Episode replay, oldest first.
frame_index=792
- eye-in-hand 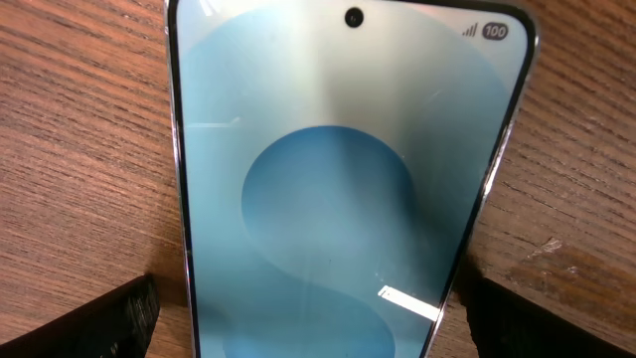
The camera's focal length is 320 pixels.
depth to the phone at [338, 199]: 0.075 m
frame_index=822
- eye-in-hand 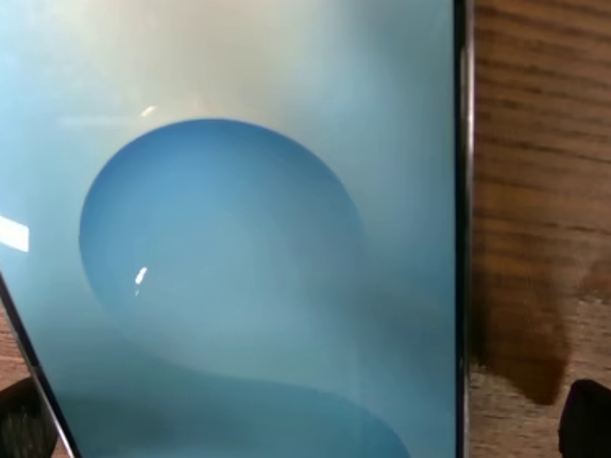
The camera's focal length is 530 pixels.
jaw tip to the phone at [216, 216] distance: 0.043 m
